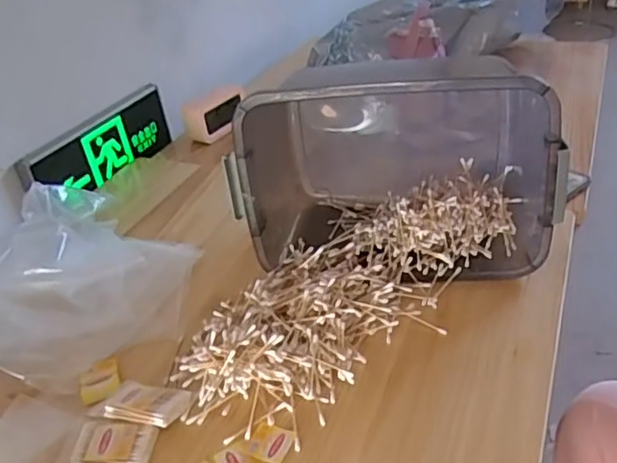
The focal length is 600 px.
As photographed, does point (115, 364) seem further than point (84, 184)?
No

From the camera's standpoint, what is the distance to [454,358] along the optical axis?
661mm

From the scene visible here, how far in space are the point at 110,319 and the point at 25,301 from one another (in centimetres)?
9.8

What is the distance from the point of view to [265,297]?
71.0 centimetres

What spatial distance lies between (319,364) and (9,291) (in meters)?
0.388

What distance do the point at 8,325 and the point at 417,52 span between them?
775 mm

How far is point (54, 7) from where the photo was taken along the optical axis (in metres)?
1.506

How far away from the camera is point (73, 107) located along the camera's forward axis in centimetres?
178.2

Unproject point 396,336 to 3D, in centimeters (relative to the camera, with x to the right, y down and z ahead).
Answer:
(10.0, 12.0, 68.0)

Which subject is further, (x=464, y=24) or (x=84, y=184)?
(x=464, y=24)

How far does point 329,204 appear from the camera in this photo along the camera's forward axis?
3.050ft

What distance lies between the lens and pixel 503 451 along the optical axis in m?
0.565

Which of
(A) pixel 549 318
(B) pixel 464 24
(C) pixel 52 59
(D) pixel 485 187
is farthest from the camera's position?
(C) pixel 52 59

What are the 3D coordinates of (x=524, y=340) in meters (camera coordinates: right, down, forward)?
(0.247, 0.124, 0.671)

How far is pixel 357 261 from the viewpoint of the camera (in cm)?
76.7

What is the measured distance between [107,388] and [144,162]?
58.0 cm

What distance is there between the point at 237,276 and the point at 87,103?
1146 millimetres

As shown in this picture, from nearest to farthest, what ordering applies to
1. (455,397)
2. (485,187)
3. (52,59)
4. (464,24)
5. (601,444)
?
(601,444) < (455,397) < (485,187) < (464,24) < (52,59)

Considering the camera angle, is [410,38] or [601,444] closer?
[601,444]

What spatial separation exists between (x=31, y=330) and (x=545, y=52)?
1.255 meters

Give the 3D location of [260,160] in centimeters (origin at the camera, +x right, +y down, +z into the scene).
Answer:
(-7.1, -10.6, 90.4)

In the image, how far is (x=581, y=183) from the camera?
886 mm

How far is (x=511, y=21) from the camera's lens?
122.8cm
